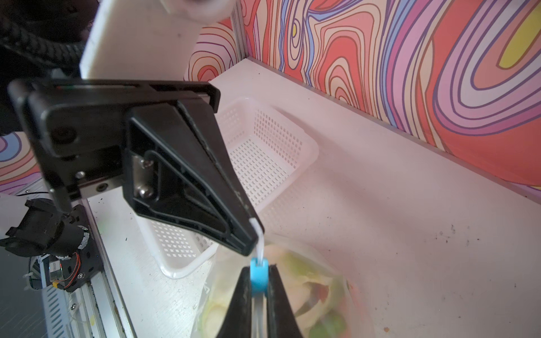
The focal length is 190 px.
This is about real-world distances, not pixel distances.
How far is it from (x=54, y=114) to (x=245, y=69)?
777mm

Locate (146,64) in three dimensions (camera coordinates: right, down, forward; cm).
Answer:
(-6.1, -5.2, 10.2)

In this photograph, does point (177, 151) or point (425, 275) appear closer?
point (177, 151)

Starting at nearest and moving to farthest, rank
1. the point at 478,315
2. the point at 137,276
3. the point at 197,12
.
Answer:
the point at 197,12
the point at 478,315
the point at 137,276

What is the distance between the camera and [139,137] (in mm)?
89

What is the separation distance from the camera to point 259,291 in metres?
0.082

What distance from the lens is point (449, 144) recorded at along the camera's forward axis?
0.464 meters

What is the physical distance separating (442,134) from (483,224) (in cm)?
20.7

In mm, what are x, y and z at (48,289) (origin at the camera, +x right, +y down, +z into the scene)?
(-449, 241, 400)

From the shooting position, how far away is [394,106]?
51.2cm

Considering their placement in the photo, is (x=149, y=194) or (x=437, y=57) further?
(x=437, y=57)

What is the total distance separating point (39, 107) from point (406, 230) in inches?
19.83

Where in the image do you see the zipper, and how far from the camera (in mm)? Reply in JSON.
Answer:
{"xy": [260, 243], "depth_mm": 92}

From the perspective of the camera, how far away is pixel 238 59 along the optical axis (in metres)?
0.835

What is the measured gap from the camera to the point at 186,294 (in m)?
0.365

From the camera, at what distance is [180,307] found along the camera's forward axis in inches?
14.00

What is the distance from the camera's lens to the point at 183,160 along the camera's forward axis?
0.086 metres

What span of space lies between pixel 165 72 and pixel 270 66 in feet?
2.458
